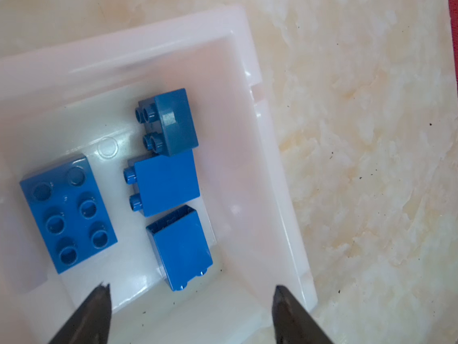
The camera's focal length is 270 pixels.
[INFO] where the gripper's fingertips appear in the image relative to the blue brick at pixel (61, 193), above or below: below
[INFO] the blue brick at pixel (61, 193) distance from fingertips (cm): 8.1
